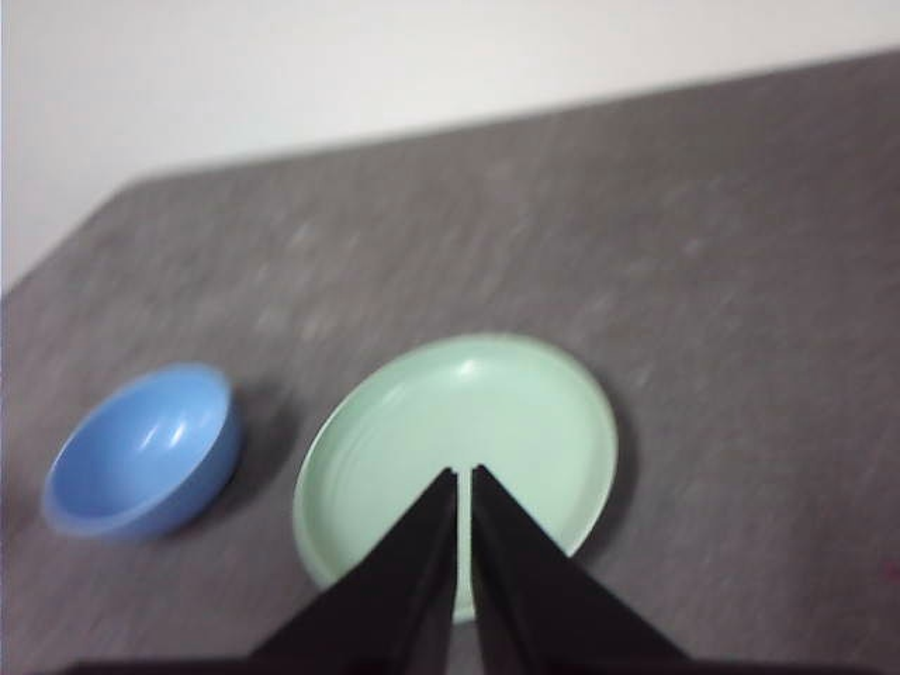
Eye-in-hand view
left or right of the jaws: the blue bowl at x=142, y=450 left
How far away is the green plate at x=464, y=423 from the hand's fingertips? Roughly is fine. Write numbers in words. thirty centimetres
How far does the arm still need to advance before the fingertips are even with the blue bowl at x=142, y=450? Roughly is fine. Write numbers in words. thirty-two centimetres
